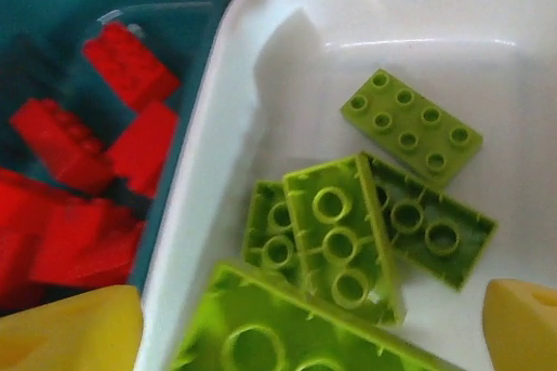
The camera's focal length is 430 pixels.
> If the robot picked up the glossy lime brick at (407, 124) and carried it over to the lime green lego at (345, 254), would it move up or down in the image?
Down.
> From the camera's view, to reach the lime green lego at (345, 254), which way must the white tray at (511, 22) travel horizontally?
Left.
> Where is the lime green lego at (345, 254) vertically in the frame compared to the white tray at (511, 22), up or down?
Down.
